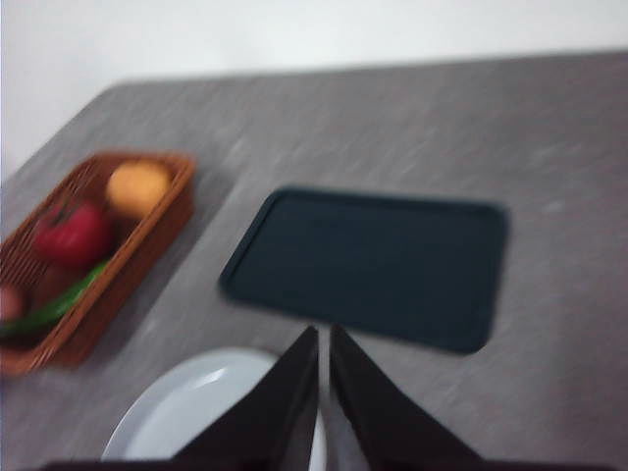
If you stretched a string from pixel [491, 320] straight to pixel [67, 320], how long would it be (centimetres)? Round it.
~37 centimetres.
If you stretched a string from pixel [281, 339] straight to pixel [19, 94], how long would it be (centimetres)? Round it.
~107 centimetres.
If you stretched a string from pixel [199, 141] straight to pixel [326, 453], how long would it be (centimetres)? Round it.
~49 centimetres.
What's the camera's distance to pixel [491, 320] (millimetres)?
~360 millimetres.
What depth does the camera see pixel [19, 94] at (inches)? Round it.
~43 inches.
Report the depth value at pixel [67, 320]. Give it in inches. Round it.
~16 inches.
